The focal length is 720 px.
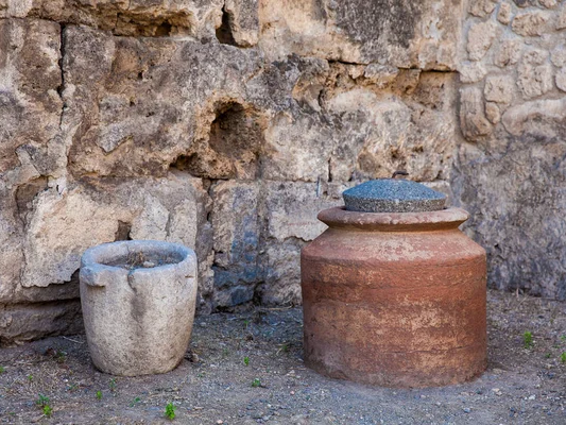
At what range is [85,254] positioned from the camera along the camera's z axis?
3.06m

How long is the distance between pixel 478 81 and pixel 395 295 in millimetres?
2397

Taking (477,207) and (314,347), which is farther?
(477,207)

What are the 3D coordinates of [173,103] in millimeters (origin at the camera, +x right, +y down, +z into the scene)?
(-551, -549, 3642)

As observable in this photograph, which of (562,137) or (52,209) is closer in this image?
(52,209)

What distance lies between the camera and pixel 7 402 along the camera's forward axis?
275 centimetres

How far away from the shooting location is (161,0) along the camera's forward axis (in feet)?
11.4

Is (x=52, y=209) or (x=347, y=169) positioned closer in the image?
(x=52, y=209)

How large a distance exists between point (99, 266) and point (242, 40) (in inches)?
61.8

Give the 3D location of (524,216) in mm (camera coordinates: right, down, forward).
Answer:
(1538, 24, 4637)

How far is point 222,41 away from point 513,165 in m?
2.07

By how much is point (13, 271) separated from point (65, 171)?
0.51m

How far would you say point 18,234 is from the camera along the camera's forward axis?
127 inches

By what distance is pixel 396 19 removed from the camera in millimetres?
4509

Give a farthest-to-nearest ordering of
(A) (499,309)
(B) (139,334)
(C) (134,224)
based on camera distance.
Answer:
(A) (499,309), (C) (134,224), (B) (139,334)

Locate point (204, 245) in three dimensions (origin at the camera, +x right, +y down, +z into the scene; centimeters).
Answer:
(-42, 18, 390)

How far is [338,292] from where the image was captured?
3.02 metres

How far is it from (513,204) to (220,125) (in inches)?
78.4

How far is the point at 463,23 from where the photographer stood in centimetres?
488

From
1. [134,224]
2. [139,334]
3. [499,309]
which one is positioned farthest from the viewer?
[499,309]

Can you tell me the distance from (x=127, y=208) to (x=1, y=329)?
807 mm

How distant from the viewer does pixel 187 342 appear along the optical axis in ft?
10.3

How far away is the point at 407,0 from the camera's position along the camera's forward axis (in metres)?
4.56
